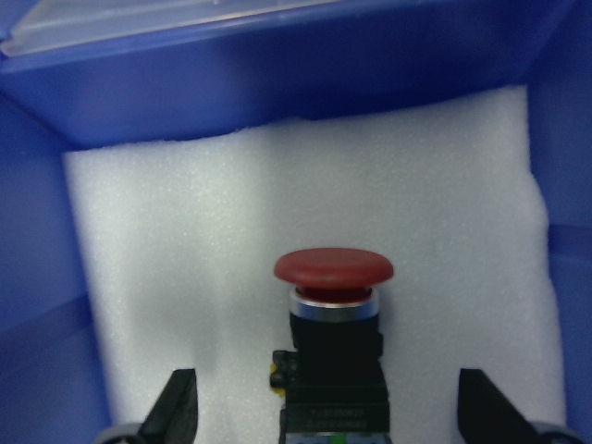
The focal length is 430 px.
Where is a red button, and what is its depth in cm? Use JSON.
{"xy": [327, 275], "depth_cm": 12.5}
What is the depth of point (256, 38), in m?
0.123
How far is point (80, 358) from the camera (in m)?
0.151
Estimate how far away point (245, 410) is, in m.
0.162
